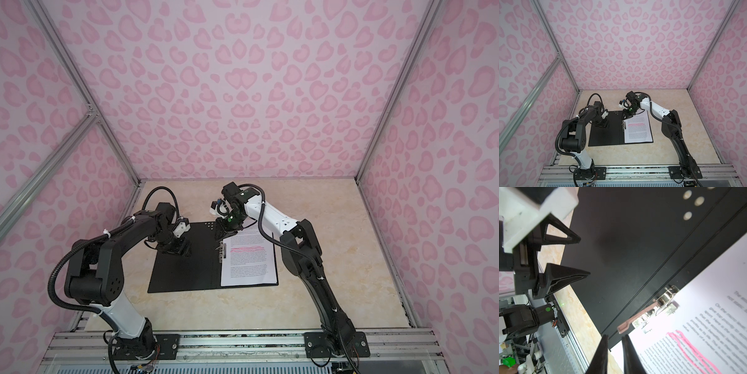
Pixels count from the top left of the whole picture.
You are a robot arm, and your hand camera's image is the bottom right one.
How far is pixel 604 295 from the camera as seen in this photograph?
22.7 cm

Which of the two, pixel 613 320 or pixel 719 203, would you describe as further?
pixel 613 320

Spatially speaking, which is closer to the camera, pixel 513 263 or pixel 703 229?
pixel 513 263

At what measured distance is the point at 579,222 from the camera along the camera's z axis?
0.235 metres

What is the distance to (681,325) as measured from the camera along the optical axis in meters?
0.149

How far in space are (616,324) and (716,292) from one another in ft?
0.548

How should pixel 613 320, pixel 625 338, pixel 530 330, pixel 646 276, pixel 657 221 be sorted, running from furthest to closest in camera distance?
pixel 530 330
pixel 613 320
pixel 646 276
pixel 657 221
pixel 625 338

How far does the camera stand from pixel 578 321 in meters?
0.311

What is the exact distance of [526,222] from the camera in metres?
0.088

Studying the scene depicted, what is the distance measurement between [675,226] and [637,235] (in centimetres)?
5.3

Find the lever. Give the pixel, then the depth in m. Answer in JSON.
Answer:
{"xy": [624, 326], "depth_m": 0.135}

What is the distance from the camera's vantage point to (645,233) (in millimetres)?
157

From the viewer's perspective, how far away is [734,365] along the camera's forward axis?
0.126 metres

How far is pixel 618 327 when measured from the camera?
0.443 ft

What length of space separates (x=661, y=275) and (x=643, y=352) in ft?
0.438

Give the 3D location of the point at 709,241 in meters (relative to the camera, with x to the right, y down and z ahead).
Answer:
(0.093, -0.039, 0.122)

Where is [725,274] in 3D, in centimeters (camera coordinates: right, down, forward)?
(10.6, -0.6, 11.8)

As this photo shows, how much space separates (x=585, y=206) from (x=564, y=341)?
17.19 inches
